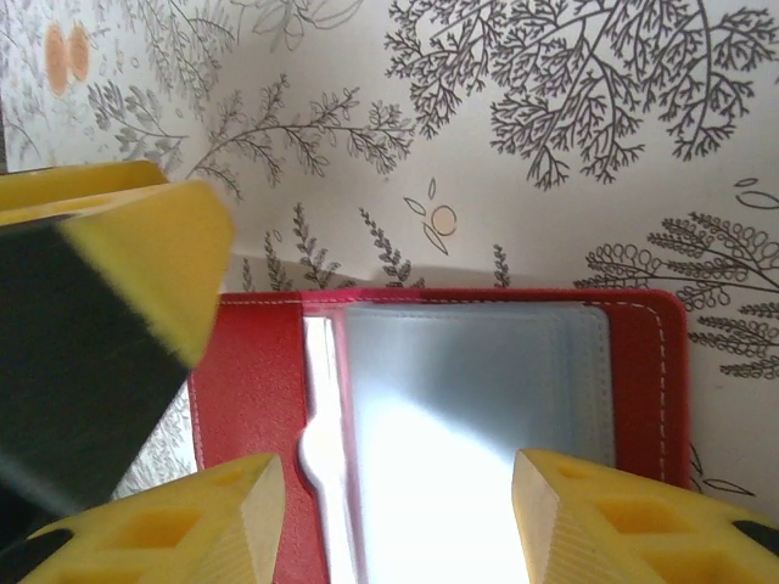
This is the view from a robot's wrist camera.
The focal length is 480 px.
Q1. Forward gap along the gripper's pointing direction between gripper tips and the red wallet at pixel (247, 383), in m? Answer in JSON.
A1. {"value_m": 0.064}

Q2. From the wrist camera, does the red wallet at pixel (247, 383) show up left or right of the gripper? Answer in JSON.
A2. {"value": "left"}

